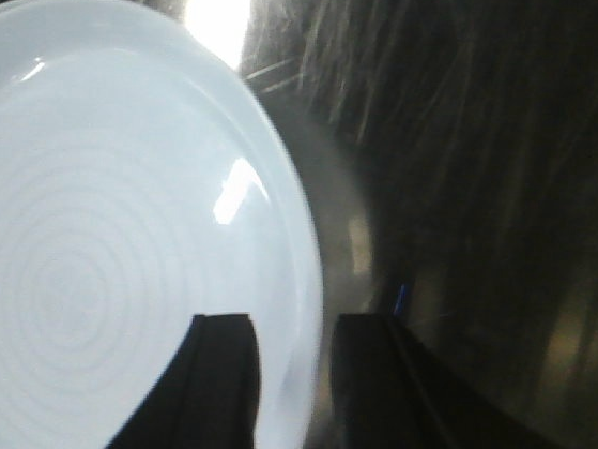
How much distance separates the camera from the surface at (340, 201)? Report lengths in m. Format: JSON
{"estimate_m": 0.17}
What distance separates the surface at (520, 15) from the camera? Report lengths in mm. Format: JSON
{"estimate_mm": 155}
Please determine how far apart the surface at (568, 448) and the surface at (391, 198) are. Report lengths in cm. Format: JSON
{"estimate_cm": 8}
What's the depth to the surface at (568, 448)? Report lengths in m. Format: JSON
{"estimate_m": 0.15}
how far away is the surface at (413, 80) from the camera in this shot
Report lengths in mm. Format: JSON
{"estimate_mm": 164}
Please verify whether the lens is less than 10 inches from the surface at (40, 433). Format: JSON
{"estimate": true}
